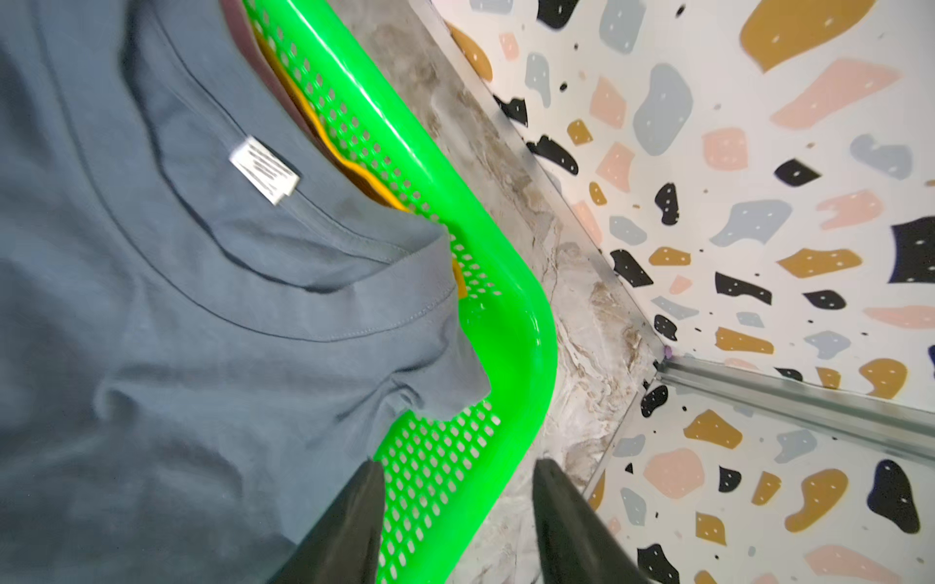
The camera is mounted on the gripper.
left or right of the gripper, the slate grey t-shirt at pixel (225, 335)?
left
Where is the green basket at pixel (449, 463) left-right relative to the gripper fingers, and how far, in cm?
0.8 centimetres left
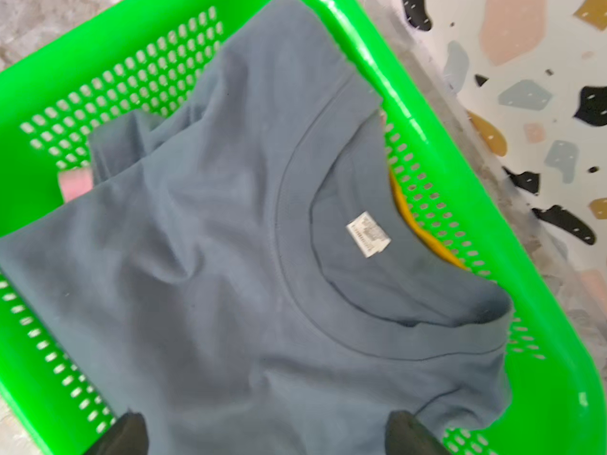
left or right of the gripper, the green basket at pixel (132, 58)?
left
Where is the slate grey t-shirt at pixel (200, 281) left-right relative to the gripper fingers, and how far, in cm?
4.4 centimetres left
